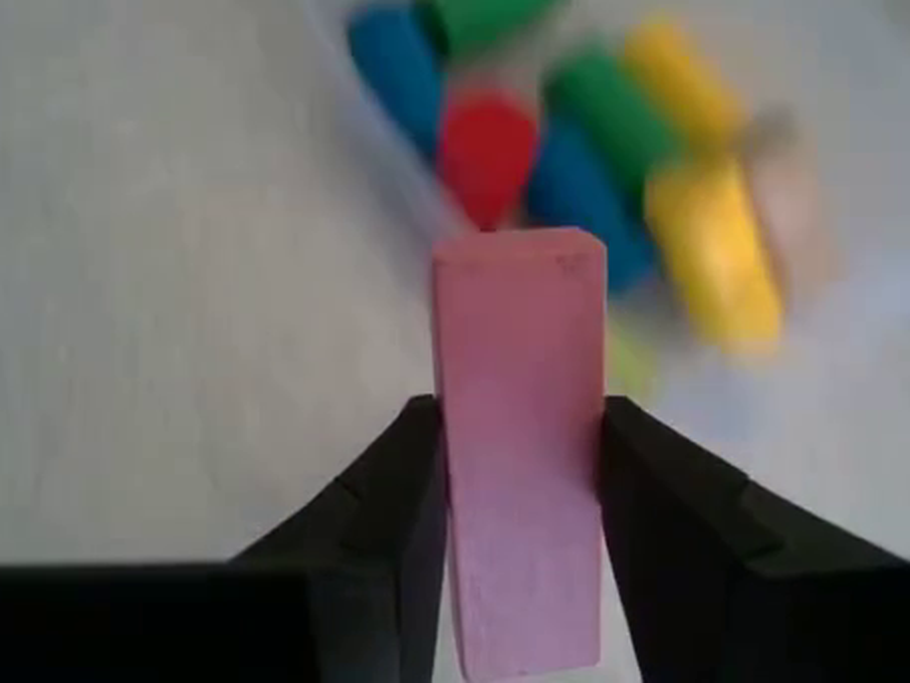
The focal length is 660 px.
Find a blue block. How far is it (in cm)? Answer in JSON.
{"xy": [394, 59], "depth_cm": 22.9}
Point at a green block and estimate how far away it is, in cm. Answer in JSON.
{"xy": [591, 89], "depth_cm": 23.2}
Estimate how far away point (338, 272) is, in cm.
24.3
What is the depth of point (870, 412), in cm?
25.0
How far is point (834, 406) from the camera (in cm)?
24.9
